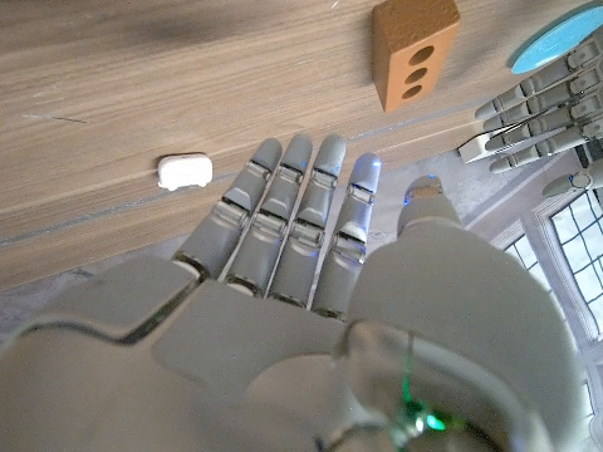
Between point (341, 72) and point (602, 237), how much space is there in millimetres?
967

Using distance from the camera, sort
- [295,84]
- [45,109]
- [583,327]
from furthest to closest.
[583,327]
[295,84]
[45,109]

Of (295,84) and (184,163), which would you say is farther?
(184,163)

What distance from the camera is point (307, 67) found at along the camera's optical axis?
26.2 cm

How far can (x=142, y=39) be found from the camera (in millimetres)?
184

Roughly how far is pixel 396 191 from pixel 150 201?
58.6cm

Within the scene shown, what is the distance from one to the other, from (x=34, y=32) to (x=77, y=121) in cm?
8.0

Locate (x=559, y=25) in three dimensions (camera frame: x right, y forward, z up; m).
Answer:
(0.312, 0.345, 0.223)

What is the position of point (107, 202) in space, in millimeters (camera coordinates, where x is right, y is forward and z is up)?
(-263, 380, 29)

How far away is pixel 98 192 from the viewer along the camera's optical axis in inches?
13.64

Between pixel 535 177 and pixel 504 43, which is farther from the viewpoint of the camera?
pixel 535 177

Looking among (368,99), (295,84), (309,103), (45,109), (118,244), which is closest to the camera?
(45,109)

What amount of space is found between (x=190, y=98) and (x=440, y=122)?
0.475m

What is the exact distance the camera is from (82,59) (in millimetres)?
182

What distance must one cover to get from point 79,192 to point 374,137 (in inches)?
17.36

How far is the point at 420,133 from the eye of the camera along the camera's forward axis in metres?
0.567

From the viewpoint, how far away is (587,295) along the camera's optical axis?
75.6 centimetres

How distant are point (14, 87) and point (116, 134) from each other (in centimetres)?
7.7

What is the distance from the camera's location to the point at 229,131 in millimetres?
318

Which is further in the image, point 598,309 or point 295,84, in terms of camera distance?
point 598,309

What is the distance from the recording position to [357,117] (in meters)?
0.399

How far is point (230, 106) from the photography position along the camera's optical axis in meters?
0.276

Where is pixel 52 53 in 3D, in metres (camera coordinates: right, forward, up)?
(-0.150, 0.172, 0.096)
